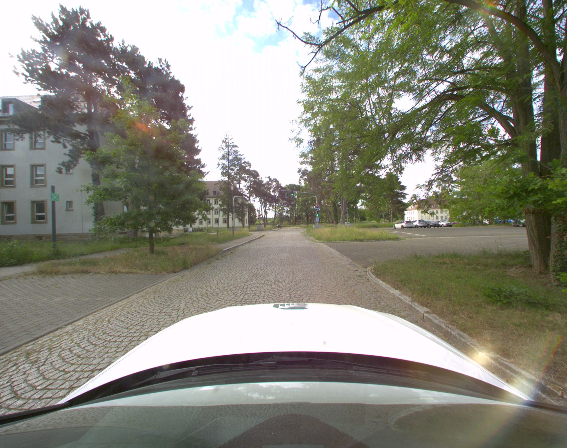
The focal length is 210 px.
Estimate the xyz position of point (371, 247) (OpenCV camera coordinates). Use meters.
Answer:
(4.89, 1.39, 12.31)

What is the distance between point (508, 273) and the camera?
4.92m

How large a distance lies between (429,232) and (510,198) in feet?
79.1

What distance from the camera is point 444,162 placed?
3.40 metres

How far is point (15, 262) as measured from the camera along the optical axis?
28.9 ft

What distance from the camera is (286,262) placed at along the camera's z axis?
8.30m

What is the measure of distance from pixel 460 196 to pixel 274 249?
39.5 metres

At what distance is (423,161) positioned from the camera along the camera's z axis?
5.59 meters

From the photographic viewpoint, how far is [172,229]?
10083 mm

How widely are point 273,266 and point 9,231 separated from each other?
2923cm

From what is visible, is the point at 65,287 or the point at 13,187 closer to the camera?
the point at 65,287

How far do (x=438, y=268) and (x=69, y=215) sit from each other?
28.9 meters

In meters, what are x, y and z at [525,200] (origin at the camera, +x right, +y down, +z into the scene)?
(3.28, -0.30, 2.92)

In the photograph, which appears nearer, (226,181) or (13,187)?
(13,187)

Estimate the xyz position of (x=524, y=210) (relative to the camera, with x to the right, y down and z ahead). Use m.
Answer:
(3.33, -0.16, 2.97)

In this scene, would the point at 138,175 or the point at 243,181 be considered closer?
the point at 138,175

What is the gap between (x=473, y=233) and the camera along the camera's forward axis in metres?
20.4

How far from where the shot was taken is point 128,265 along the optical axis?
8019 millimetres

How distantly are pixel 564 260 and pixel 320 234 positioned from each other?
15.6m

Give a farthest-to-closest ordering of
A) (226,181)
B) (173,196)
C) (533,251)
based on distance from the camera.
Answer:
(226,181) → (173,196) → (533,251)

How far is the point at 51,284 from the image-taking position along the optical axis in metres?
6.08

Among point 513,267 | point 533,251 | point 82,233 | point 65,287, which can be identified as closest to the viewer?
point 533,251

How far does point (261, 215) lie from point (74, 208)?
42.3 metres
